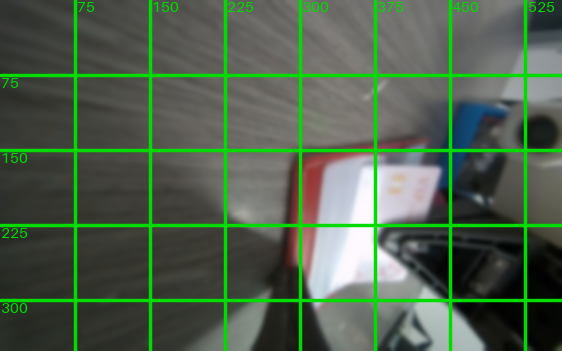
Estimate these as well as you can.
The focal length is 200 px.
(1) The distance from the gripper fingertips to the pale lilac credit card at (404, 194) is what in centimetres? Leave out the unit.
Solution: 8.5
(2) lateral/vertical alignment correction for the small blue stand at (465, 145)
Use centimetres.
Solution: right 22.3 / up 0.7
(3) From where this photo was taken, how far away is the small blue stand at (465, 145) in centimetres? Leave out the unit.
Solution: 23.8
